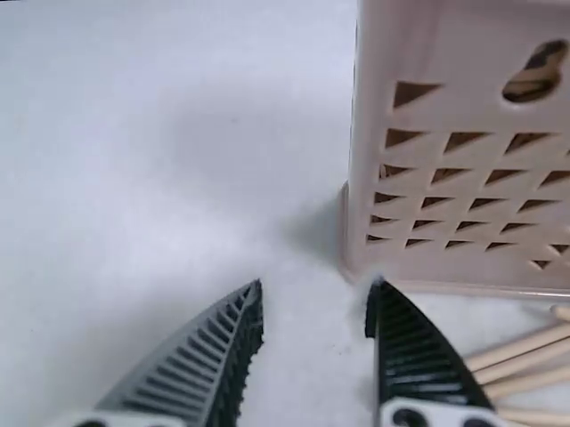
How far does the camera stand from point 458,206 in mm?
130

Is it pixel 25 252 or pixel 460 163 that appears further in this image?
pixel 25 252

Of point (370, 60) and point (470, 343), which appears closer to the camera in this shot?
point (370, 60)

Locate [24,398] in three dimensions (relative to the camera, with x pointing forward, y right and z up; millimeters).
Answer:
(191, -124, -87)

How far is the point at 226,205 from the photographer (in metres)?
0.236

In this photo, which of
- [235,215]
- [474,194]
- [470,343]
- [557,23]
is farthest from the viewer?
[235,215]

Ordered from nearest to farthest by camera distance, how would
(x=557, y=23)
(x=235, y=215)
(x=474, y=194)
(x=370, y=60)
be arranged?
(x=557, y=23), (x=370, y=60), (x=474, y=194), (x=235, y=215)

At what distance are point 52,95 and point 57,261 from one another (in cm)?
14.6

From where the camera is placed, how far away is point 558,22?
0.072m

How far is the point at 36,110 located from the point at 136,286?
17.4 centimetres

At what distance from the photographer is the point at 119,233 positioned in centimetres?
23.4

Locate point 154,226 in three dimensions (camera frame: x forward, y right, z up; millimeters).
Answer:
(234, -76, -6)

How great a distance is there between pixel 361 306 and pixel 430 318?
3.2 centimetres

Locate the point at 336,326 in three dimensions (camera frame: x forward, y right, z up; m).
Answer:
(0.194, 0.025, -0.053)

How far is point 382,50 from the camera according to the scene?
0.087 m

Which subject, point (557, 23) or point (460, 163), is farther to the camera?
point (460, 163)

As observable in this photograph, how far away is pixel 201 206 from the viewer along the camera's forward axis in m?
0.238

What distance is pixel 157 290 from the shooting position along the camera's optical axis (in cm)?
21.3

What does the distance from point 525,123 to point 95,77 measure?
305 millimetres

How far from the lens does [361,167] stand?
0.410ft

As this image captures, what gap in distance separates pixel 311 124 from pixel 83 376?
0.626 feet

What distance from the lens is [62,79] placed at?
1.025ft

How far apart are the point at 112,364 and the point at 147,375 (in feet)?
0.420
